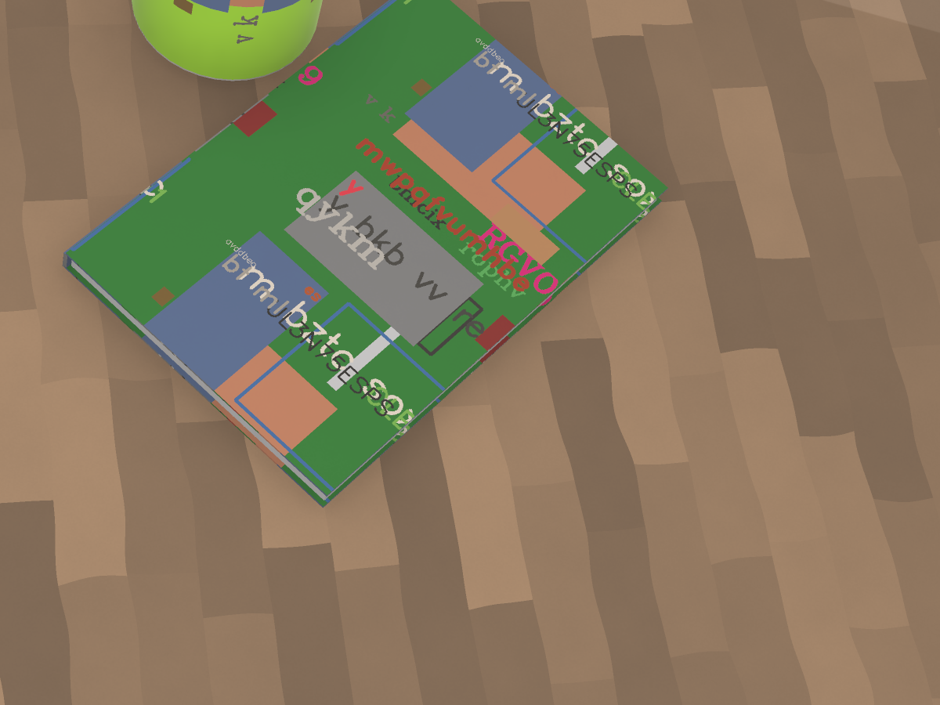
What is the direct line distance between the spot at pixel <349, 309> and the spot at pixel <651, 685>? Answer in cm. -> Approximately 17.7 cm
What is the direct line distance between the spot at pixel <261, 266> and the spot at pixel <529, 387>? Answer in cm. -> Approximately 11.0 cm
What is the direct line distance between the spot at pixel <215, 51> and the spot at pixel <313, 218>? Answer in cm. -> Approximately 7.6 cm
How far is the spot at pixel <215, 51> from where the picture was taken? Answer in cm. -> Approximately 93.4 cm
Need depth of the spot at pixel <395, 209> from the camera. Answer in cm. -> Approximately 93.0 cm
Tell me the distance between the camera and the spot at pixel <651, 685>. Answer in cm. -> Approximately 86.8 cm
